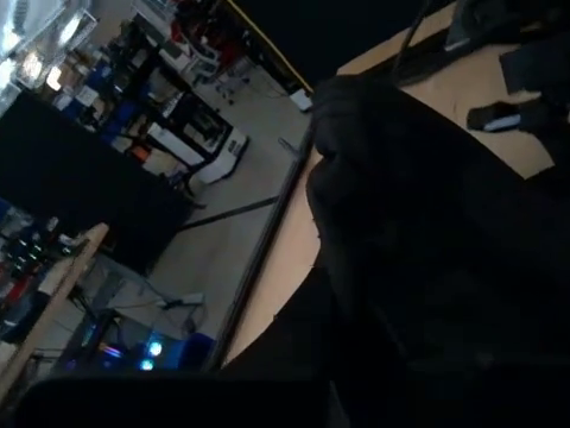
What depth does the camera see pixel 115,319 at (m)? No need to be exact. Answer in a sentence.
In this image, the depth of pixel 115,319 is roughly 2.47m.
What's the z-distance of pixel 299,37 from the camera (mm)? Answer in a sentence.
Pixel 299,37 sits 1502mm from the camera.
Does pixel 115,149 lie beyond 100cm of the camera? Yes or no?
Yes
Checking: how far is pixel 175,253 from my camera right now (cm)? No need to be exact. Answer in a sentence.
From where the picture was taken, pixel 175,253 is about 356cm away.
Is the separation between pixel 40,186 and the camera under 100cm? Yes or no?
No
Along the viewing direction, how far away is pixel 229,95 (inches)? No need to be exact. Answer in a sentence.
The z-distance from the camera to pixel 229,95 is 203in.
